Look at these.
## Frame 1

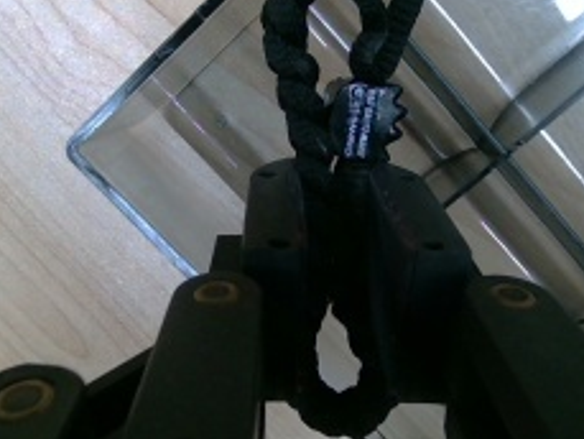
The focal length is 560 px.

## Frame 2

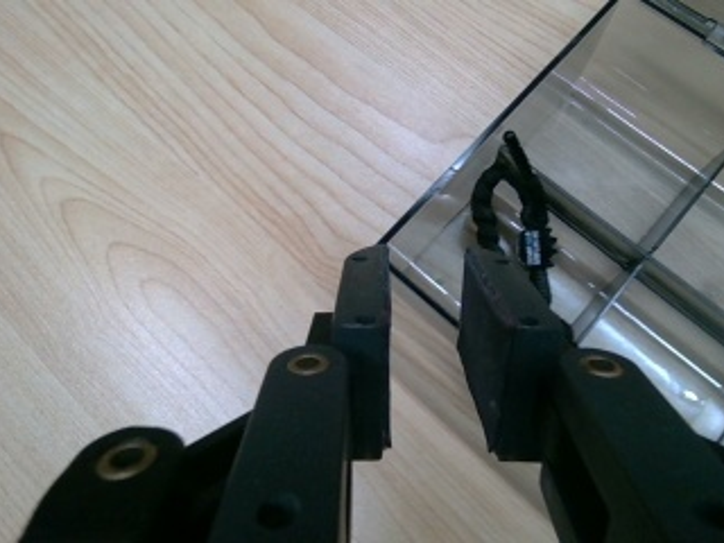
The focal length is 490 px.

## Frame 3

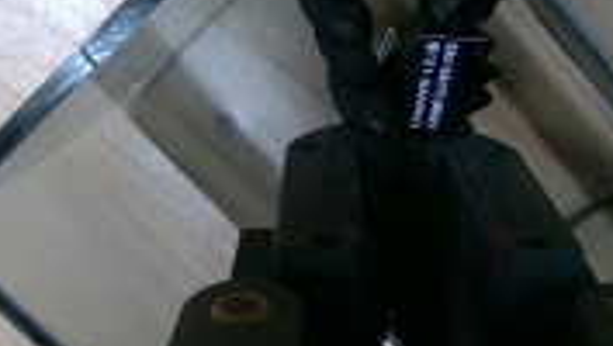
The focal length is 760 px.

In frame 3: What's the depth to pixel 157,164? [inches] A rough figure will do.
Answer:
about 5 inches
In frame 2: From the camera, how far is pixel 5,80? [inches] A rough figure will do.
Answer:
about 9 inches
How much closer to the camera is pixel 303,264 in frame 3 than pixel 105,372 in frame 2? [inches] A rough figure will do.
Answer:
4 inches
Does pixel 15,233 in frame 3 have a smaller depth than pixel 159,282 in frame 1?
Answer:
yes
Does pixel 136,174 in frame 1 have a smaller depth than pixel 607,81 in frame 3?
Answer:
no
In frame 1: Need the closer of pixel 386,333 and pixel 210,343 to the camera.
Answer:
pixel 210,343
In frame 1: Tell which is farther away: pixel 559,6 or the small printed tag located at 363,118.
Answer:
pixel 559,6
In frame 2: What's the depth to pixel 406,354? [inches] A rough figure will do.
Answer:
about 7 inches
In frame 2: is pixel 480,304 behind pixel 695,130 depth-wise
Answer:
no
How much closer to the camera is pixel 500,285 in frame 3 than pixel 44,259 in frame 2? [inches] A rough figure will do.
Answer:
5 inches
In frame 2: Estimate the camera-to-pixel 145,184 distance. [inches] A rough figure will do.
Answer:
about 8 inches
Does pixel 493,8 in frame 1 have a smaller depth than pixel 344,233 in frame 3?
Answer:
no
